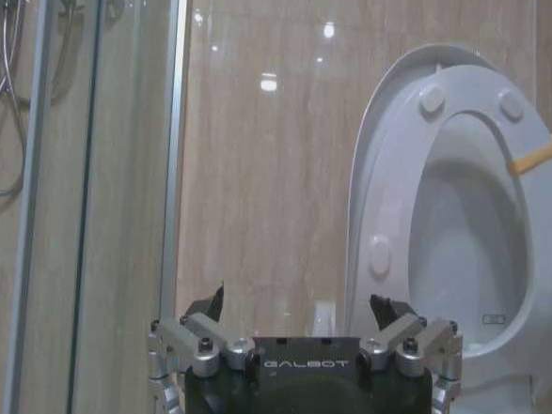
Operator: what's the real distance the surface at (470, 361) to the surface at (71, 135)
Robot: 65.3 centimeters
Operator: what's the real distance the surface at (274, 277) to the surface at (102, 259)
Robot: 44.0 centimeters
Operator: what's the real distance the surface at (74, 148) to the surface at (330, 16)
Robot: 74.1 centimeters
